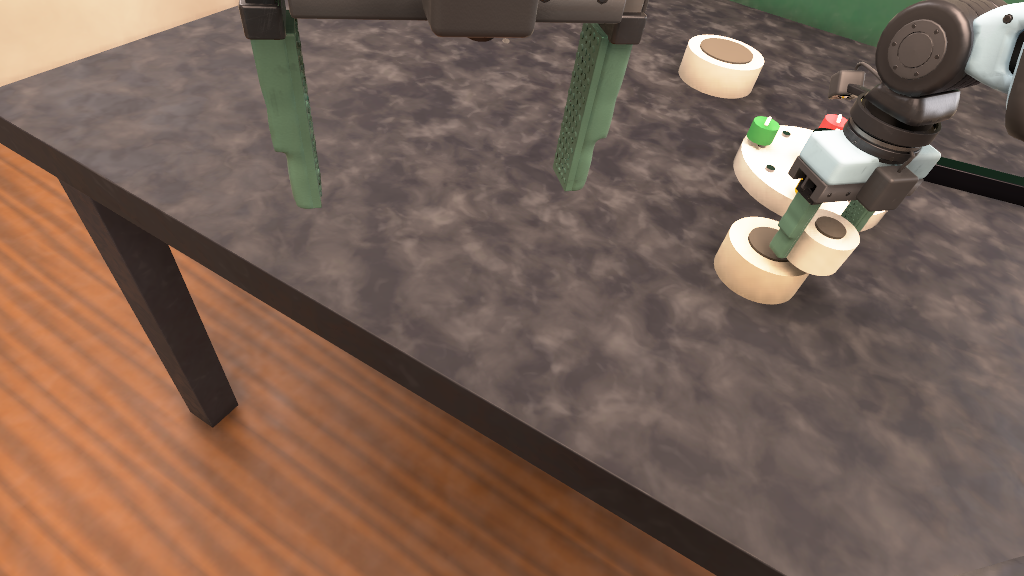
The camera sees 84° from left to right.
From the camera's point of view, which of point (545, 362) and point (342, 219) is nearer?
point (545, 362)

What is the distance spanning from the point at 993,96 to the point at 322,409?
1.521 meters

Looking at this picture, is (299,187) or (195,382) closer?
(299,187)

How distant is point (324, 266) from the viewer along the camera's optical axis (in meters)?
0.583

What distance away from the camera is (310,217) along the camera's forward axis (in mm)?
630

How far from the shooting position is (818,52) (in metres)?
1.138

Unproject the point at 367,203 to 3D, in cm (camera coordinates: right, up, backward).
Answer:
(-16.8, 9.8, -65.8)

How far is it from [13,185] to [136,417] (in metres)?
0.963

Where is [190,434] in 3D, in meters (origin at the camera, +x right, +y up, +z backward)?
(-0.686, -0.313, -1.207)

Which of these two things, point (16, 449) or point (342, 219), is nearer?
point (342, 219)

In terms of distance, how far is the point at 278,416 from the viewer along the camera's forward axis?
4.131 ft

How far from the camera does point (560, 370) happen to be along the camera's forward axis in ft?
1.742

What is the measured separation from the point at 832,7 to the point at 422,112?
958 mm

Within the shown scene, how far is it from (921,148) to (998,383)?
11.21 inches

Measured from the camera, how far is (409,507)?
1159 mm

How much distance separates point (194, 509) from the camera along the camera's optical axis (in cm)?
110.6

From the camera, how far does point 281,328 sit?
1.420m

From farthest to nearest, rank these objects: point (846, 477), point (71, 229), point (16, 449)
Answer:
point (71, 229) > point (16, 449) > point (846, 477)

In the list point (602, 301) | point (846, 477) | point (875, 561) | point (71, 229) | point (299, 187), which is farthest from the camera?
point (71, 229)

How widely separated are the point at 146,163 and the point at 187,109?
0.121 metres

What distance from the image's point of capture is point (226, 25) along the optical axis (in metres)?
0.909

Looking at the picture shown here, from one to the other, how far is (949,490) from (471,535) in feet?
2.804

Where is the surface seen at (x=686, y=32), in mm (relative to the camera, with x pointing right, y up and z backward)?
(347, 508, -1124)
